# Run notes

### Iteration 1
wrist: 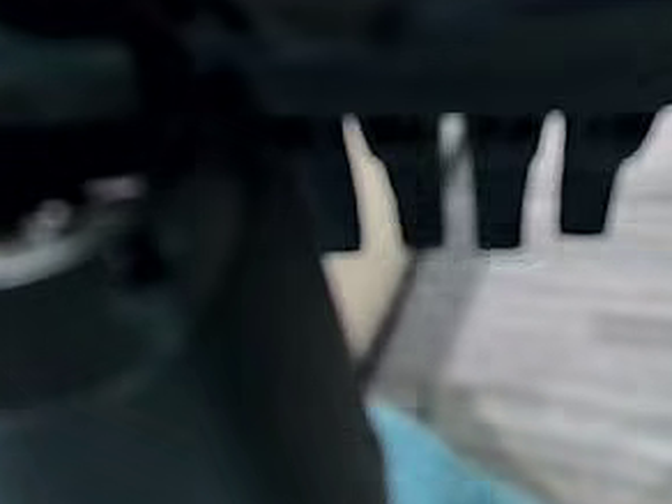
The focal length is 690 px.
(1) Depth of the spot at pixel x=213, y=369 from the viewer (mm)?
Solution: 76
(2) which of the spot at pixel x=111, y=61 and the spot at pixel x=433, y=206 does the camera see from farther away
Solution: spot at pixel x=433, y=206

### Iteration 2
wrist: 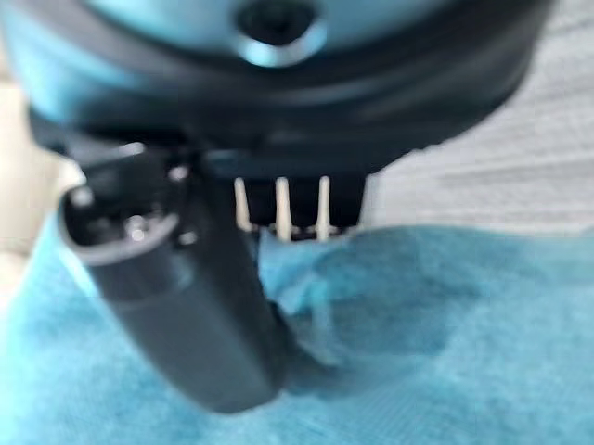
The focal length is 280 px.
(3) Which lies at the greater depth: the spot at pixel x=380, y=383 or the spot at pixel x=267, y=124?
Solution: spot at pixel x=380, y=383
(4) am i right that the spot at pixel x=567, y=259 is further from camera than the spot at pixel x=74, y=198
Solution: Yes
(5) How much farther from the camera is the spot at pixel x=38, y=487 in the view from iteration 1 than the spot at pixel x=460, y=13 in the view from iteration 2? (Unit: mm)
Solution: 38

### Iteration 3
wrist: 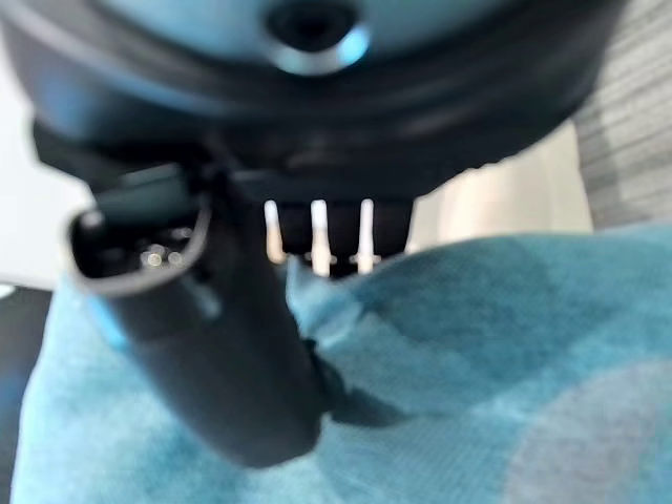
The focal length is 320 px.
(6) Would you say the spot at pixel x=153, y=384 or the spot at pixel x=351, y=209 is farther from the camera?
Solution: spot at pixel x=351, y=209
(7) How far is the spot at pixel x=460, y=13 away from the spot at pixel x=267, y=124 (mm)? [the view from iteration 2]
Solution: 35
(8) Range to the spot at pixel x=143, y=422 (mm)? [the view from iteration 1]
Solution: 76
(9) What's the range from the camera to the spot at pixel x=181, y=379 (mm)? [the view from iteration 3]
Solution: 70
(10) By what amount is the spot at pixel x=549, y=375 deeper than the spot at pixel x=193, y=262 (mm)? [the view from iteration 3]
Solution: 41
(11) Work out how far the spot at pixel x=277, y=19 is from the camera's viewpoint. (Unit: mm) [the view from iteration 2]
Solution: 41
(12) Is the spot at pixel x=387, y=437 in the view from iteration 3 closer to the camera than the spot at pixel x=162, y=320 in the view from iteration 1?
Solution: No
